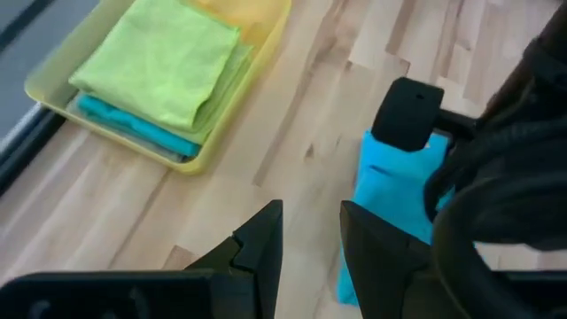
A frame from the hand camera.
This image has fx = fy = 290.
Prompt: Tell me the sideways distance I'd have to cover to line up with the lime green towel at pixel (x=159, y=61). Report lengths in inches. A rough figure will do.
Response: 6 inches left

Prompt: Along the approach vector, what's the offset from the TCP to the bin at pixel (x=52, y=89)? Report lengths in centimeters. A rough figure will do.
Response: 20 centimeters

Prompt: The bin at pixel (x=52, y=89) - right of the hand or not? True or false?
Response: false

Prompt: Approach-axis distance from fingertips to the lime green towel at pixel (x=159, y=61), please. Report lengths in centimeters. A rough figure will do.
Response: 24 centimeters

